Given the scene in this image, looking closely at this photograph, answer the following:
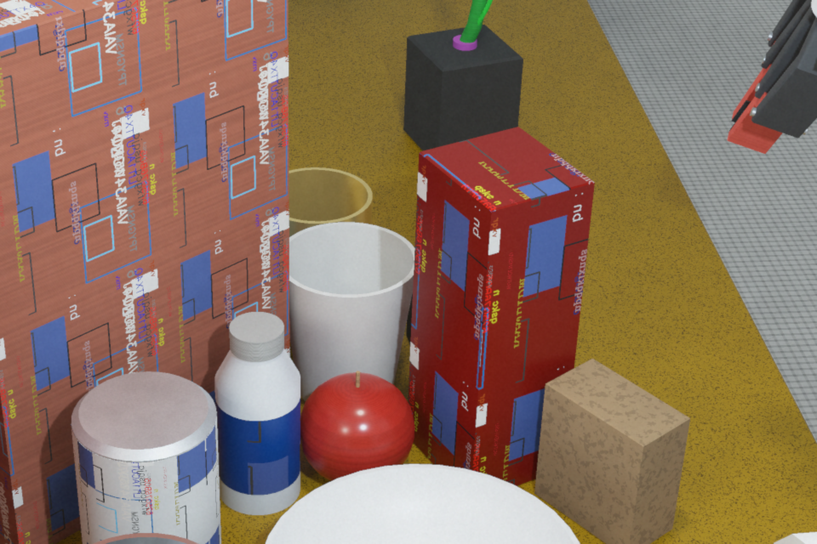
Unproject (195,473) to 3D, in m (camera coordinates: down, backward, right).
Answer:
(0.103, -0.829, -0.108)

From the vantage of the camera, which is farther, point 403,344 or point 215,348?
point 403,344

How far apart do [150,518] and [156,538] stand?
1.89 inches

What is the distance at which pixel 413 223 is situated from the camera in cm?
121.8

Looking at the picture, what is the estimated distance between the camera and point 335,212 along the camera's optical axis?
111.8cm

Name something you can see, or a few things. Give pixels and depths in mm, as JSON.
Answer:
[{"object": "cup", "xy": [348, 320], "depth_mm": 967}]

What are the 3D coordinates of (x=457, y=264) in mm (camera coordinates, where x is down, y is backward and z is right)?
(-4, -890, 27)

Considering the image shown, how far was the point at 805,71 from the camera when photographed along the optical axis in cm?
75.2

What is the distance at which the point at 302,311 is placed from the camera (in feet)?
3.20

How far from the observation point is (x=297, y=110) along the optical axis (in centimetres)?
136.9

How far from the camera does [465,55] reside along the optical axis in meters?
1.27

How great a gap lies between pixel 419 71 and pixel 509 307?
0.44 meters

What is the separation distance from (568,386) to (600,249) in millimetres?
298

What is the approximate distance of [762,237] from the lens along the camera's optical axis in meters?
2.60

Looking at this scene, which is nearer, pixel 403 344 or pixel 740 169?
pixel 403 344

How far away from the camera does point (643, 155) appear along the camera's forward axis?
1322mm

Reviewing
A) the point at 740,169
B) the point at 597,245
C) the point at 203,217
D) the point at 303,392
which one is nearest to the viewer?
the point at 203,217

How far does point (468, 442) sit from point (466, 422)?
0.01 metres
